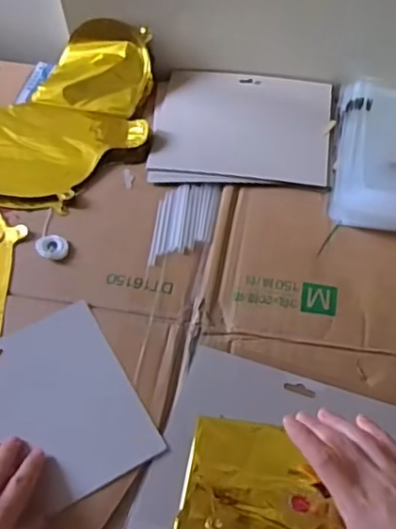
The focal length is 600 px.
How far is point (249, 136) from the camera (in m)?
0.662
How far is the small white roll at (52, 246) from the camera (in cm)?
58.1
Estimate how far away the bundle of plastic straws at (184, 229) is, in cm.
60.5
